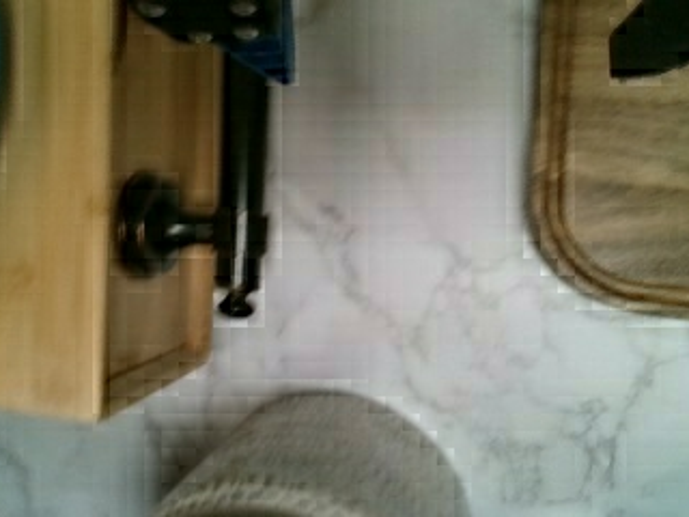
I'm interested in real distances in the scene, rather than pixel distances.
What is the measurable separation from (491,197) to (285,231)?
116 millimetres

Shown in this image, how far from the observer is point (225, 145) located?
288 millimetres

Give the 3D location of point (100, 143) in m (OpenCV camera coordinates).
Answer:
(-0.094, -0.044, 0.253)

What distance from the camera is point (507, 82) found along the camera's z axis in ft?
1.154

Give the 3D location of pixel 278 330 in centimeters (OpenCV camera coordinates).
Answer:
(-3.8, 4.2, 38.3)

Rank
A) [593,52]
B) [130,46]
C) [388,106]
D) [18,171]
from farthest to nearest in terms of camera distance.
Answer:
[388,106] > [593,52] > [130,46] > [18,171]

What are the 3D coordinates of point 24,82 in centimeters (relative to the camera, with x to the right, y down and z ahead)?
(-12.6, -6.9, 25.7)

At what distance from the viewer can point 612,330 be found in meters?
0.352

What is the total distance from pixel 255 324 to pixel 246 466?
0.128 m

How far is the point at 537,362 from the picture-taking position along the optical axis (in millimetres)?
360

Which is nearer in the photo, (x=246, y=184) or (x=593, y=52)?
(x=246, y=184)

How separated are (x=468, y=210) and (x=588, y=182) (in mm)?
61

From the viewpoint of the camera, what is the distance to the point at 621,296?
33.8 cm

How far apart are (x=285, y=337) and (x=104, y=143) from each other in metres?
0.168

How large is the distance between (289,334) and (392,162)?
0.114m

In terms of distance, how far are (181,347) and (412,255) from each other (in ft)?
0.446

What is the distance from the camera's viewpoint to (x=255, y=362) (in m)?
0.386

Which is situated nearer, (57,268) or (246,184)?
(57,268)

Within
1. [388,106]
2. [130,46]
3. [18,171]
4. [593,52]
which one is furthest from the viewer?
[388,106]

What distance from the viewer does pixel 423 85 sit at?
0.360 meters

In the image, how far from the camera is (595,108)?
0.332m

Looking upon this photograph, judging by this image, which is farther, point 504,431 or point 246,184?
point 504,431

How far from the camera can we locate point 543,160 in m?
0.338
